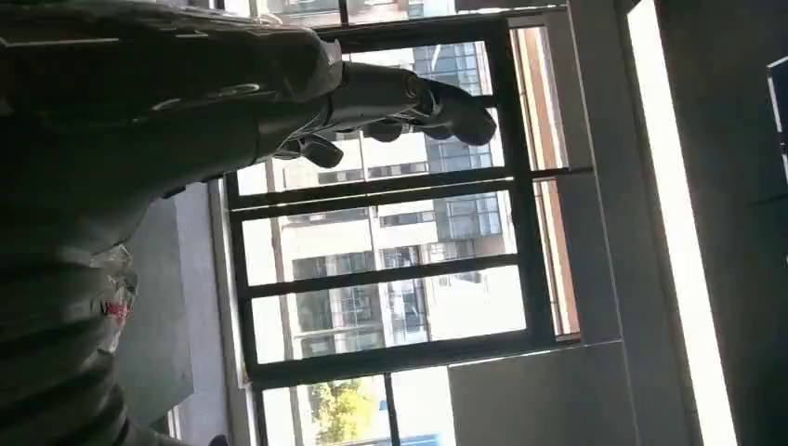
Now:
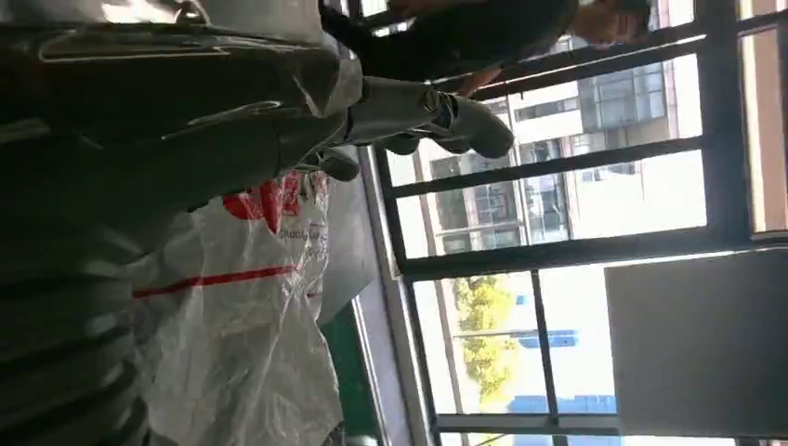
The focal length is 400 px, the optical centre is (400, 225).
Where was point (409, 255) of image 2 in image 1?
[260, 359]
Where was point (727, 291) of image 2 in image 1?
[546, 386]
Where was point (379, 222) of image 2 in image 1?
[230, 323]
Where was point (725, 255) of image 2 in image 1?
[542, 354]
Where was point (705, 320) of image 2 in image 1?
[532, 414]
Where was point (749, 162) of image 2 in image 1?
[551, 276]
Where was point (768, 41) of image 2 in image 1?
[552, 188]
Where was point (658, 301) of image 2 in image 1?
[494, 399]
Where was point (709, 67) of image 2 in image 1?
[517, 202]
